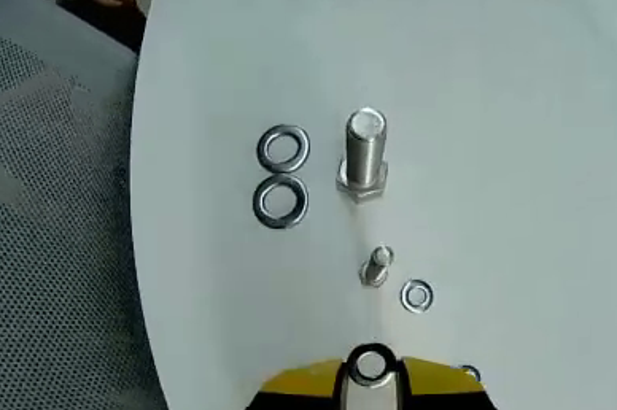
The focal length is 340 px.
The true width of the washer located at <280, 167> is 3.7 cm.
